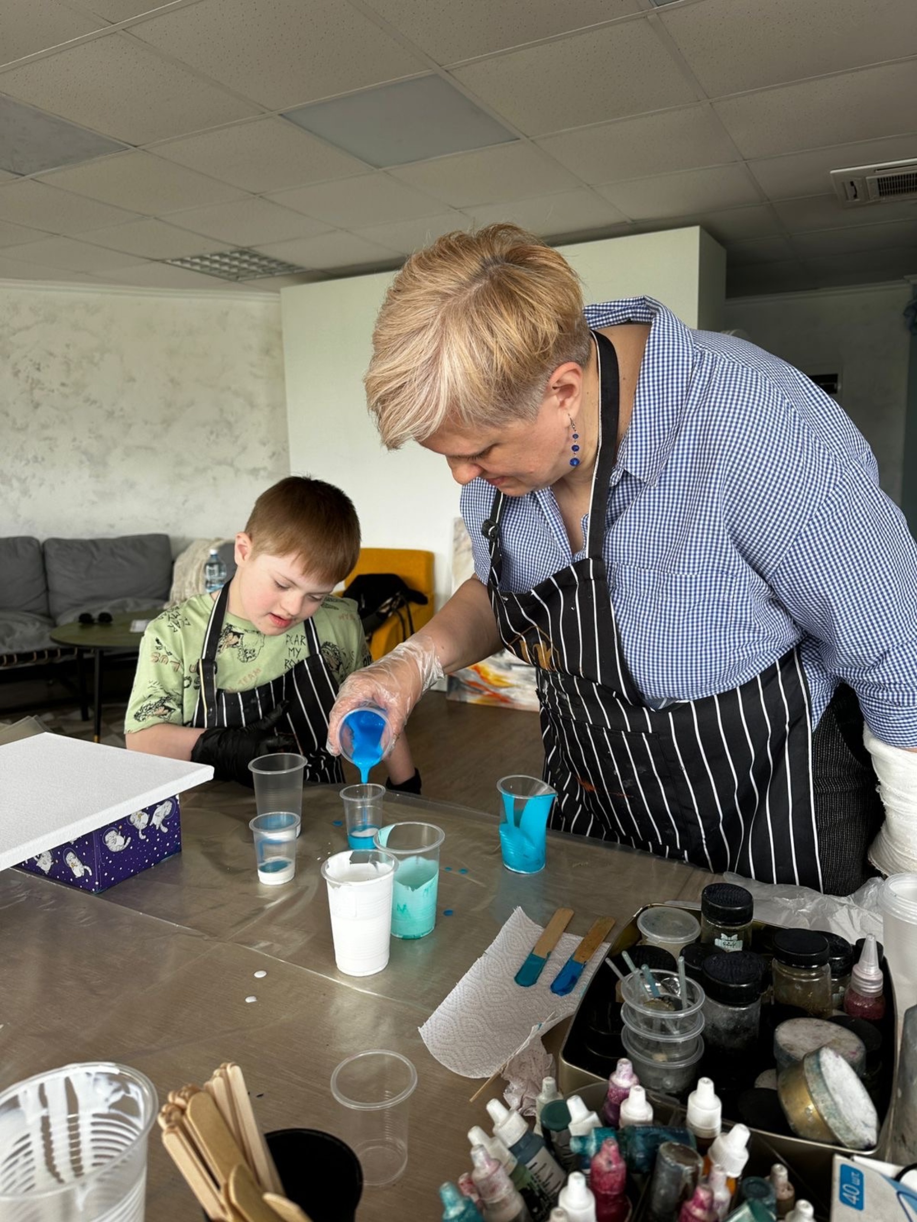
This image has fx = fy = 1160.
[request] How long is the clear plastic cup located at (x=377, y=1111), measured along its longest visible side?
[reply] 0.1 m
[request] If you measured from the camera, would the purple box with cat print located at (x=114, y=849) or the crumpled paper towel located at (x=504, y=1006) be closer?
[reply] the crumpled paper towel
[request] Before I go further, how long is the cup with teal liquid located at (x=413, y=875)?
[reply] 0.1 m
